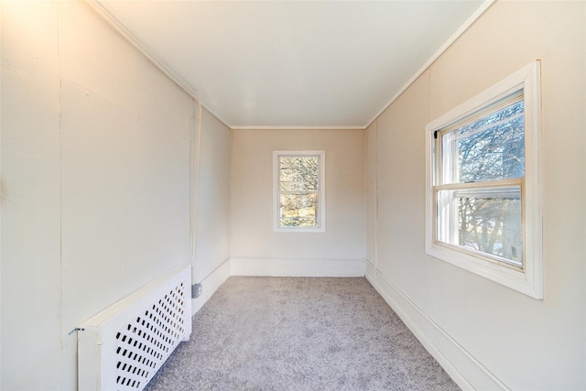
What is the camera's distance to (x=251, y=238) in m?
3.73

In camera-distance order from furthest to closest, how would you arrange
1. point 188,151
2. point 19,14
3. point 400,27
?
point 188,151, point 400,27, point 19,14

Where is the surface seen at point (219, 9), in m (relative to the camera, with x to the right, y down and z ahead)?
(-0.44, -1.10, 1.32)

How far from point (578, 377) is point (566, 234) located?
589 millimetres

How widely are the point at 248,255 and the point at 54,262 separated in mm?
2760

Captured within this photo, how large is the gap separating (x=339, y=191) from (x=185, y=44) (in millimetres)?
2776

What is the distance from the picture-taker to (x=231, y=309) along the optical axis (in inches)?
102

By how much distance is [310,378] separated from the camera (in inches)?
63.9

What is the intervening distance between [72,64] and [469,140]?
97.3 inches

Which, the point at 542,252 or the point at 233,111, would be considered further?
the point at 233,111

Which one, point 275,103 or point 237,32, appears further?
point 275,103

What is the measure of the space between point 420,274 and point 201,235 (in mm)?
2367

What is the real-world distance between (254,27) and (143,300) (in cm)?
194

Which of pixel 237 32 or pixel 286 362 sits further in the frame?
pixel 286 362

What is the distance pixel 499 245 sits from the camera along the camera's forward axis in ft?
4.33

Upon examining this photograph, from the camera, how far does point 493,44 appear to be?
126 cm

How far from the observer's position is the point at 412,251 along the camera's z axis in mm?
2180

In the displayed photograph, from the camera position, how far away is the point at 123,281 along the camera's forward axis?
147cm

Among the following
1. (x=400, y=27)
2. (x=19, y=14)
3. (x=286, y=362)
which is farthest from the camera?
(x=286, y=362)

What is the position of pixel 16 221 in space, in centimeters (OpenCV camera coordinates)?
(-116, 11, 93)

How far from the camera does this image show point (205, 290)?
2.78 metres

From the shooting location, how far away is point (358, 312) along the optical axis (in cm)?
251

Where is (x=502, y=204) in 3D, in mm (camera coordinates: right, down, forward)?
(1240, 54, 1318)
